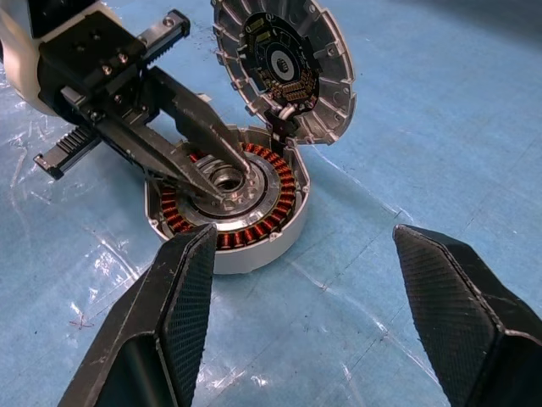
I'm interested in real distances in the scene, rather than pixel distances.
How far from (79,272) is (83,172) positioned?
3.24 inches

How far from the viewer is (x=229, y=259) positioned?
16.6 centimetres

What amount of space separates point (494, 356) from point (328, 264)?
13.1cm

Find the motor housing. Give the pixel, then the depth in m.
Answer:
[253, 252], 0.166 m

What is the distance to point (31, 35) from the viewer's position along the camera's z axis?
5.62 inches

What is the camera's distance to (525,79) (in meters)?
0.291

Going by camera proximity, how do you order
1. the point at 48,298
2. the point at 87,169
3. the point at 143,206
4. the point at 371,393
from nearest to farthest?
the point at 371,393 < the point at 48,298 < the point at 143,206 < the point at 87,169

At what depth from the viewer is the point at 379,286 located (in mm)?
183

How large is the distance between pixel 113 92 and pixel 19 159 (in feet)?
0.476

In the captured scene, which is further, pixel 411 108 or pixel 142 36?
pixel 411 108

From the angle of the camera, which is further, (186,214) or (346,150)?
(346,150)

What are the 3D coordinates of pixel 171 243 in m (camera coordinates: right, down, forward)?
(-0.024, 0.009, 0.083)

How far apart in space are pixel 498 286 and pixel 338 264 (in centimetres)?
12.5

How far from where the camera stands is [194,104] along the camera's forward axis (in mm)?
182

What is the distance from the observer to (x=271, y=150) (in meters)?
0.209

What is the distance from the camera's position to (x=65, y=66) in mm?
147

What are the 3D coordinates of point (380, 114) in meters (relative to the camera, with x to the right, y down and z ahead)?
(0.092, -0.074, 0.269)

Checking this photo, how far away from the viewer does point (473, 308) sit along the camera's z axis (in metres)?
0.065
